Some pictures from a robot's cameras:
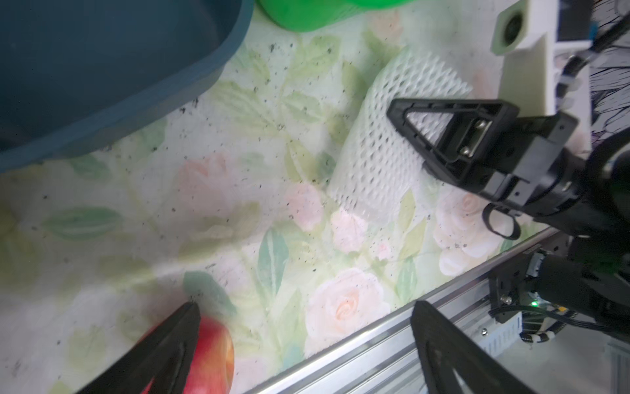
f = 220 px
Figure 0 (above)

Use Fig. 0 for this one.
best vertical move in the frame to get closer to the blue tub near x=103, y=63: up
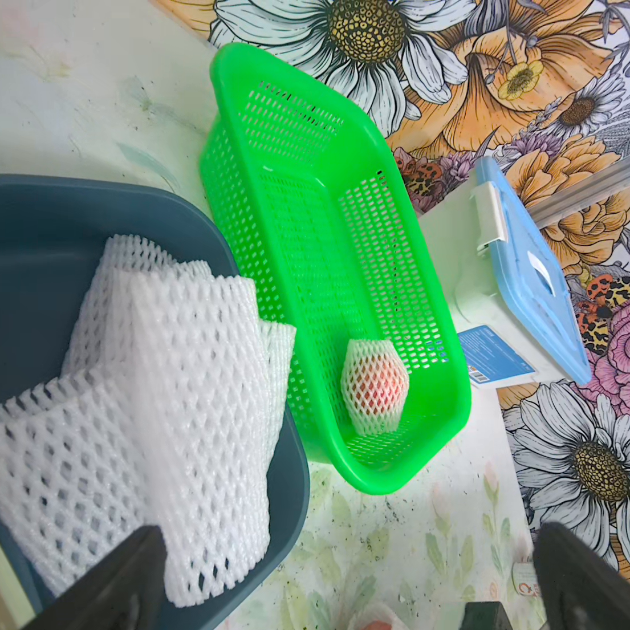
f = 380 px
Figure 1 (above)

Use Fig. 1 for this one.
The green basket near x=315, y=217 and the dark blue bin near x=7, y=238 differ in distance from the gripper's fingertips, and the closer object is the dark blue bin.
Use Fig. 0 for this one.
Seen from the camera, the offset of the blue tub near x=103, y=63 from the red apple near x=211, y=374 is 69mm left, 173mm up and 7mm forward.
